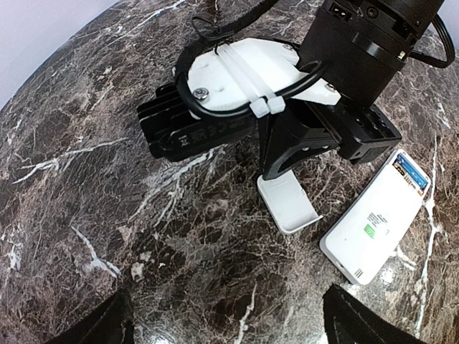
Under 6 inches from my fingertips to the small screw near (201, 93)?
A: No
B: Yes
B: Yes
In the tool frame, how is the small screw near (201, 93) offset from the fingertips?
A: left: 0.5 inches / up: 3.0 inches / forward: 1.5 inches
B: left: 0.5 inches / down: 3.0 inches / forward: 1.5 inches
A: left: 0.5 inches / up: 3.0 inches / forward: 1.5 inches
